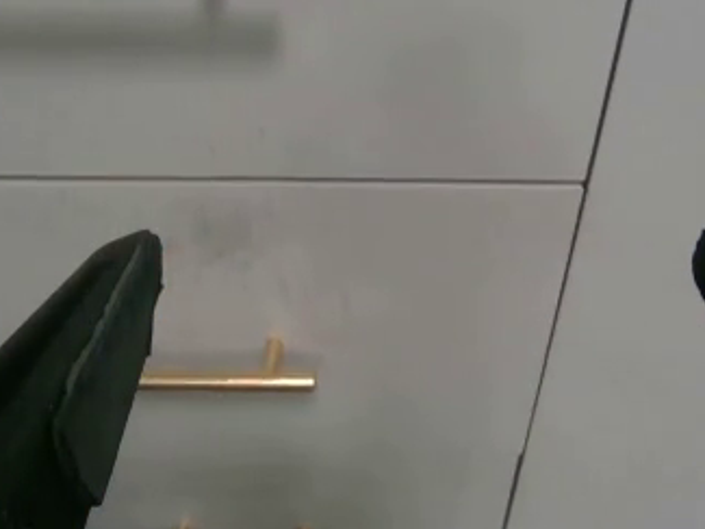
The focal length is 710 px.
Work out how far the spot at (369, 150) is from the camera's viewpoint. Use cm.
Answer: About 32 cm
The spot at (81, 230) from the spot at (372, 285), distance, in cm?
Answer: About 15 cm
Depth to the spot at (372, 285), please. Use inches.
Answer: About 15 in
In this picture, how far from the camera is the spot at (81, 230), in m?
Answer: About 0.35 m
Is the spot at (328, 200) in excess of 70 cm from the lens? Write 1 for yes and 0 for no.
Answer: 0
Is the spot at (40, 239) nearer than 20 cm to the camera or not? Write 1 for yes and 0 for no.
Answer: 0
